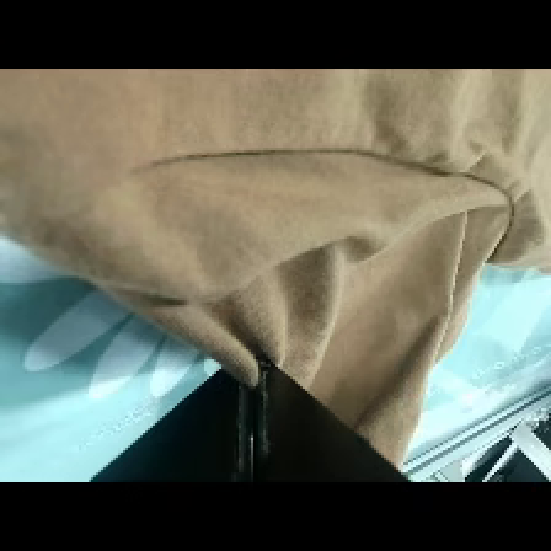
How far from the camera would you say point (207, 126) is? 11.5cm
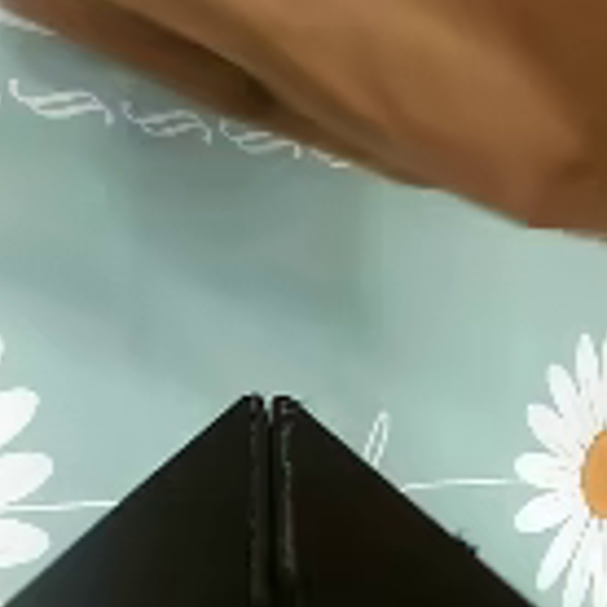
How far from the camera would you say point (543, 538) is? 42.7cm
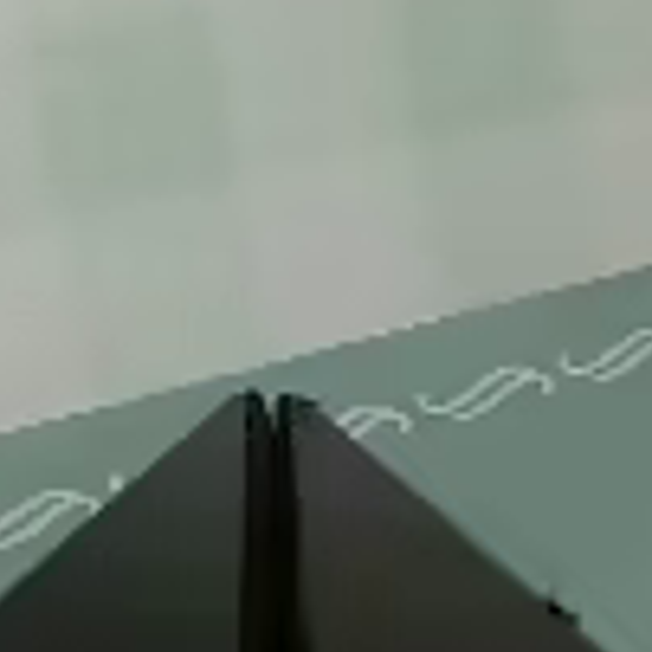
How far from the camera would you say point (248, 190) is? 32.5cm
